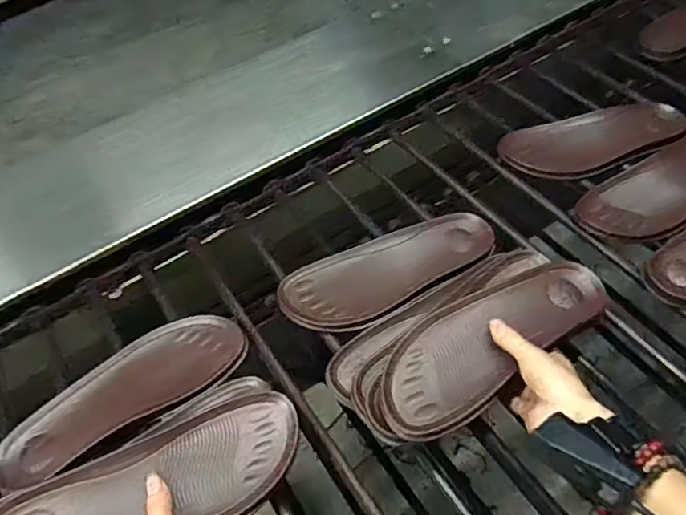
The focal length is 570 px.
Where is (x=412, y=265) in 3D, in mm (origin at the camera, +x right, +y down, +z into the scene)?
(82, 9, 666)

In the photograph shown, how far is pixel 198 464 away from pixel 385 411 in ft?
0.555

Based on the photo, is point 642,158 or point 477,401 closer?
point 477,401

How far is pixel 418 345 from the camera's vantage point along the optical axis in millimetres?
537

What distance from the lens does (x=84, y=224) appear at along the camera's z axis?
5.492ft

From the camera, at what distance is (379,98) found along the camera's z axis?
96.6 cm

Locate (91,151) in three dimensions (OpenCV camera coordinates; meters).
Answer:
(-0.733, -0.313, 1.677)

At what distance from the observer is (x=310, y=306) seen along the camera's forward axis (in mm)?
646

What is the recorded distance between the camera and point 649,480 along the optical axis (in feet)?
1.212

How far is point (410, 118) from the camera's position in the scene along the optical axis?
2.718 ft

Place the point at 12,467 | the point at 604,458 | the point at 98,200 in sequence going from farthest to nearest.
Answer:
the point at 98,200 → the point at 12,467 → the point at 604,458

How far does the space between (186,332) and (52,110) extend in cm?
239.6

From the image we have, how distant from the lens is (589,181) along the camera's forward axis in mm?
739

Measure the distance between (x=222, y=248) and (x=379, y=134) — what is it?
0.936ft

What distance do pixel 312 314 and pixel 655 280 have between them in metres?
0.386

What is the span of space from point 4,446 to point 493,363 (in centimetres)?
48.6

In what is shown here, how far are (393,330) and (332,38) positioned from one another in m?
2.390

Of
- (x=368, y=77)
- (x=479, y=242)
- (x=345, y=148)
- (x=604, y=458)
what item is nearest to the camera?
(x=604, y=458)

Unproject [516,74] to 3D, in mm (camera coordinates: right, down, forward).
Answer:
(277, -293, 882)

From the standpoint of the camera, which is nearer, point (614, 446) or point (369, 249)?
point (614, 446)

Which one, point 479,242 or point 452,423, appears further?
point 479,242

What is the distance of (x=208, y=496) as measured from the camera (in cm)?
49.2

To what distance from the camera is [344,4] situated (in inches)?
105.28
